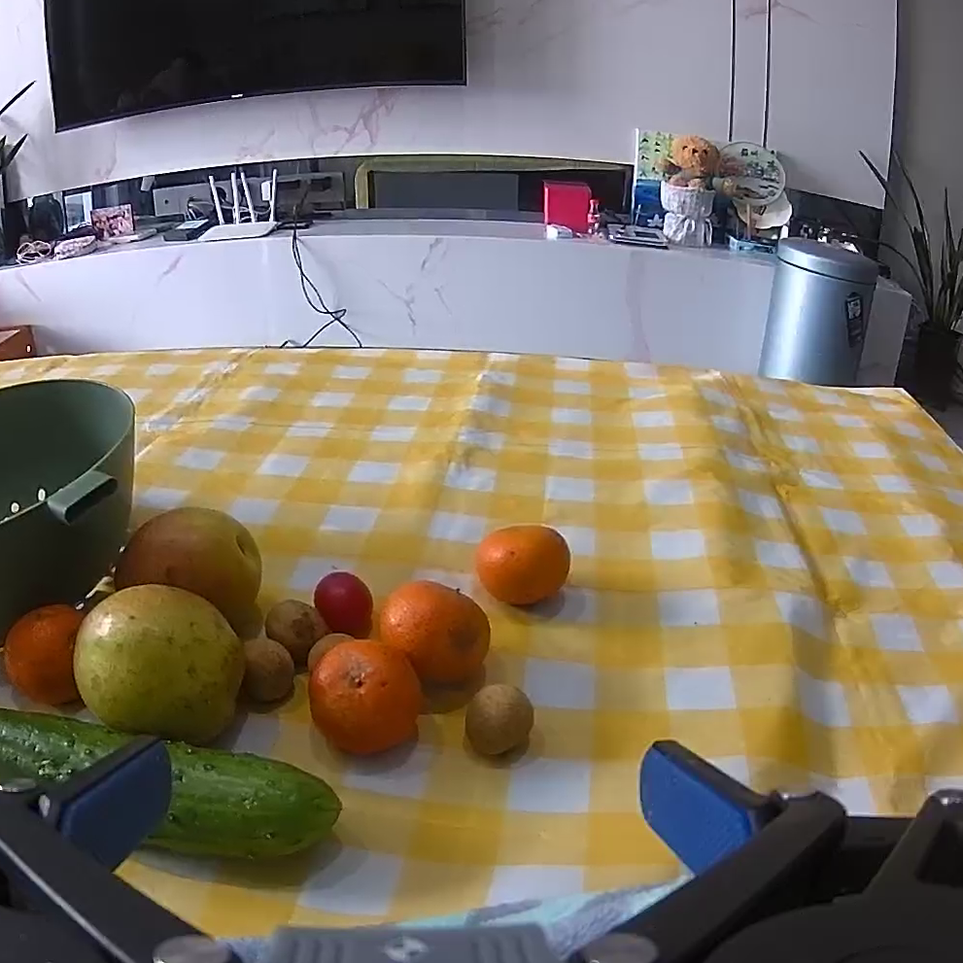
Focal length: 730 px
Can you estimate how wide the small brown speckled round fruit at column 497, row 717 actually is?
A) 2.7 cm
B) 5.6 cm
A) 2.7 cm
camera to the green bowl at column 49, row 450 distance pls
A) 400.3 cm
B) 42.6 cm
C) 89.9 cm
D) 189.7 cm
B) 42.6 cm
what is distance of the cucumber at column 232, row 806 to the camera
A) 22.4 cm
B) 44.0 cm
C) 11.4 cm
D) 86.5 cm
A) 22.4 cm
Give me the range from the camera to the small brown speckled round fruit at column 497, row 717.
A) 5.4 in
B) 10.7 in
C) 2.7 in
B) 10.7 in
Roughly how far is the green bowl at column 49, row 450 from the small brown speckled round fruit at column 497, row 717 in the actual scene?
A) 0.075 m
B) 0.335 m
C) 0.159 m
B) 0.335 m
